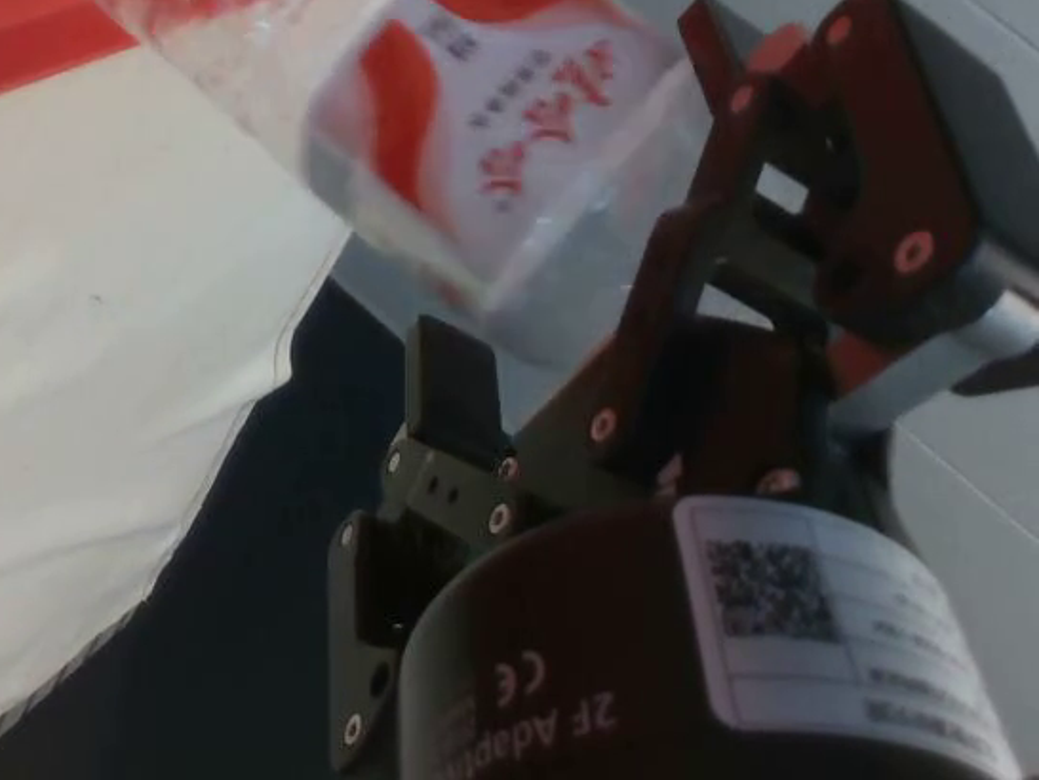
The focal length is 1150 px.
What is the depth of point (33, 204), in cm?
41.0
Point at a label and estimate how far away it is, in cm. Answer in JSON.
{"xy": [491, 90], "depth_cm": 21.2}
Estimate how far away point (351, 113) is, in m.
0.219
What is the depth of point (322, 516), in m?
1.293
